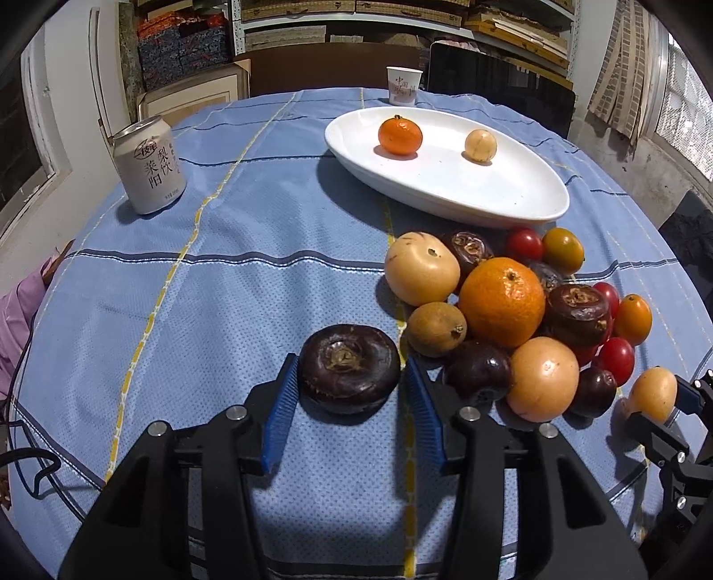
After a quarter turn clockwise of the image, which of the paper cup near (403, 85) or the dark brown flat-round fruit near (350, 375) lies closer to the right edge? the paper cup
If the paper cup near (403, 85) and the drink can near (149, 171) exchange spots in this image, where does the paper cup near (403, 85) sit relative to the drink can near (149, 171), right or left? left
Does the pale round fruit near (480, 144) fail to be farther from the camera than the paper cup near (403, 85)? yes
